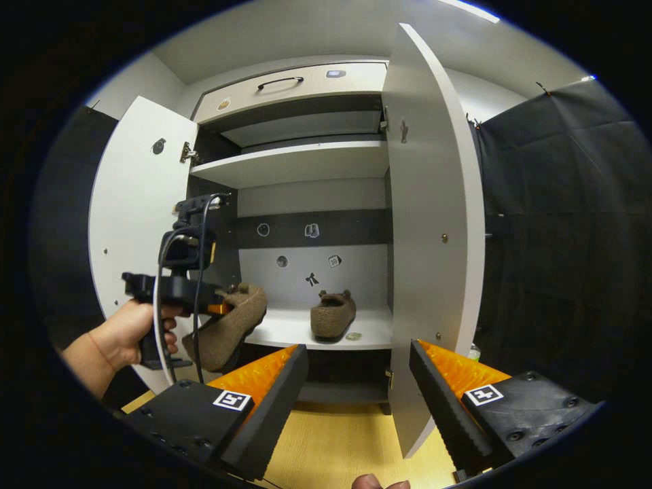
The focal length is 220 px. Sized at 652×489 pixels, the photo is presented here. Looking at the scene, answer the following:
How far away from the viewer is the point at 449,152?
0.418 feet

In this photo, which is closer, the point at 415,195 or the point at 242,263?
the point at 415,195

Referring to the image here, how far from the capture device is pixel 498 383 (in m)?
0.051

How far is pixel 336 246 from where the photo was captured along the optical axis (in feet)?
2.244

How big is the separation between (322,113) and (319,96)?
86mm

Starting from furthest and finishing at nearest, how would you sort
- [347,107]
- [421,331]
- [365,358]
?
1. [365,358]
2. [347,107]
3. [421,331]

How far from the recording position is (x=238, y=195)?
0.717 metres

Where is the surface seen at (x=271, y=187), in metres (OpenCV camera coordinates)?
(-0.189, -0.219, 0.703)

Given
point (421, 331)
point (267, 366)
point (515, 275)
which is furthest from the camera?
point (515, 275)

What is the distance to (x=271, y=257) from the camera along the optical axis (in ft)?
2.341

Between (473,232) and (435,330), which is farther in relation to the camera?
(435,330)

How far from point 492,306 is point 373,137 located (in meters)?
1.078

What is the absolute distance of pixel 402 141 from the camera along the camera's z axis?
0.254 metres

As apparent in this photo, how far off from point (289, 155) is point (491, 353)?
1353 mm

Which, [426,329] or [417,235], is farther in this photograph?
[417,235]

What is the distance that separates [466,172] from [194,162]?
1.818ft

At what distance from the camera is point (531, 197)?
0.614 metres

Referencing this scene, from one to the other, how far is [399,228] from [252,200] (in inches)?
21.87

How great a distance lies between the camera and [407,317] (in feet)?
0.902

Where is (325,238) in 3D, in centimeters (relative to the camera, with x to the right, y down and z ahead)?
(-0.1, -2.1, 68.8)

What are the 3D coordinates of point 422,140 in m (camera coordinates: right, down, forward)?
(0.093, -0.119, 0.179)

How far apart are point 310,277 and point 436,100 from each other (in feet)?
2.110

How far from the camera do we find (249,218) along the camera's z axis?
717mm
